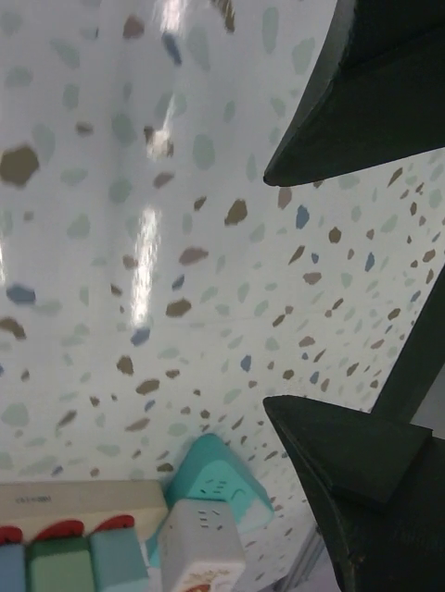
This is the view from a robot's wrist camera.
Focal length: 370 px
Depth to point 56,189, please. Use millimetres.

187

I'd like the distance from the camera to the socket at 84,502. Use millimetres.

285

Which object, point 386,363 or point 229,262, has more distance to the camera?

point 386,363

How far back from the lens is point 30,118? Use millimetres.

167

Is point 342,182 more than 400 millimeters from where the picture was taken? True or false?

false

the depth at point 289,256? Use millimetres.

285

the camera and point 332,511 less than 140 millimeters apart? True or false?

true

